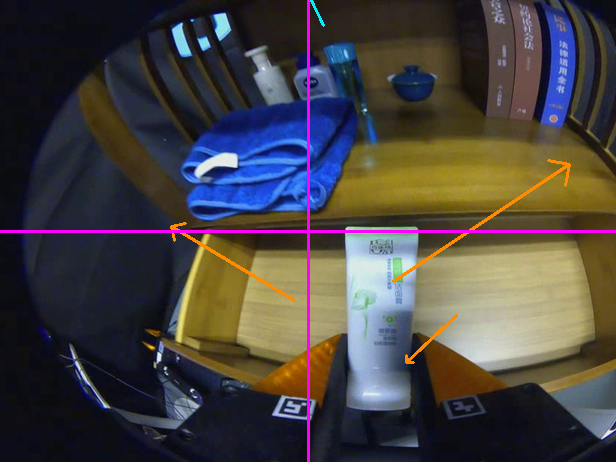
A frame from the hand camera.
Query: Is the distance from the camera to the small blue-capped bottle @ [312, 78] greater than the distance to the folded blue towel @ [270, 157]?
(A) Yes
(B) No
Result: A
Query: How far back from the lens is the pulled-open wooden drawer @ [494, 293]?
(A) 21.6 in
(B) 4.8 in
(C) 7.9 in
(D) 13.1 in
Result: C
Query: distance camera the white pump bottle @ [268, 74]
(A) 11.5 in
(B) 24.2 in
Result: A
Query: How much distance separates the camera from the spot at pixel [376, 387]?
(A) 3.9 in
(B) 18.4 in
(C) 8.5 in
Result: A
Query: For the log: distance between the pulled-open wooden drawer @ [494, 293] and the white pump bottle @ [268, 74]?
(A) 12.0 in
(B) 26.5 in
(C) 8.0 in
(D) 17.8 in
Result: D
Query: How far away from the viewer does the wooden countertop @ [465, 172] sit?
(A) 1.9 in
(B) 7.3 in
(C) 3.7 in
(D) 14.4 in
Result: B
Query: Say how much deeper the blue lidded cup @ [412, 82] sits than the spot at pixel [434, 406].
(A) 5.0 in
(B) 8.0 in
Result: B
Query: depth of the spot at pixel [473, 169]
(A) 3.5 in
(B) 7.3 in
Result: B
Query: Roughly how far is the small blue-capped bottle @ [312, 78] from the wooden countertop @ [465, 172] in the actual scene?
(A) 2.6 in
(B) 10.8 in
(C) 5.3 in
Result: B
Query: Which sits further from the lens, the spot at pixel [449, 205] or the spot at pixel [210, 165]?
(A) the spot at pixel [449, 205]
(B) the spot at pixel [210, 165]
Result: B
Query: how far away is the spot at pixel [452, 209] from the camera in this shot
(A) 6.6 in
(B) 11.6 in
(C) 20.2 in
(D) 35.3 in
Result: A
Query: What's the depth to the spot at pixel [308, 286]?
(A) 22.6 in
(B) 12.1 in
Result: B
